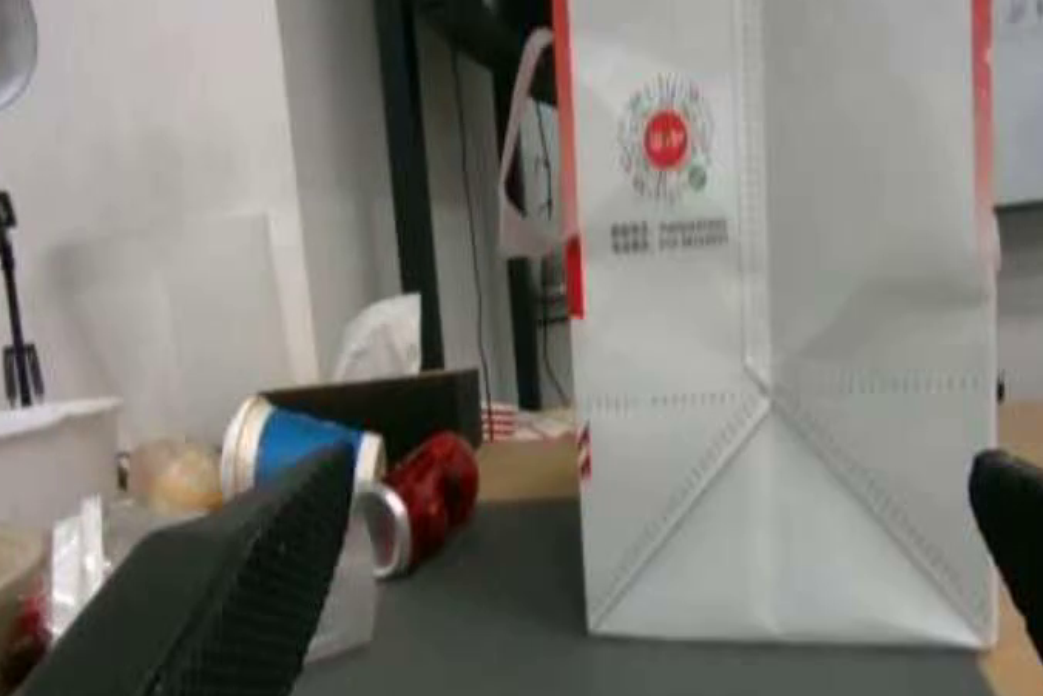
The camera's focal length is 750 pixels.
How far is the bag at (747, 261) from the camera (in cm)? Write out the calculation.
Actual size ~ 18.2 cm
Edges: (568, 261), (989, 261)
Size in pixels = 989 - 568 = 421 px
Distance = focal length * actual size / size in pixels = 750 * 18.2 / 421 = 32.4 cm
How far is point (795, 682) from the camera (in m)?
0.317
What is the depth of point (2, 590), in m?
0.329
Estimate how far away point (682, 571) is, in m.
0.363
